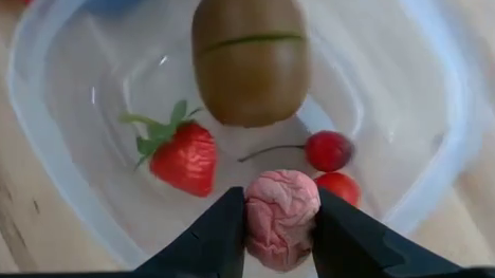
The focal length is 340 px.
Input: Measure how far the strawberry located at [179, 143] and the red cherry located at [329, 147] are from each other.
Output: 7cm
Input: For my lab report, what is the width of the red cherry located at [329, 147]?
Output: 2cm
Input: How far from the camera would you say the strawberry located at [179, 143] is?
Output: 16cm
Input: How far is the brown kiwi from where the picture was taken?
Output: 14cm
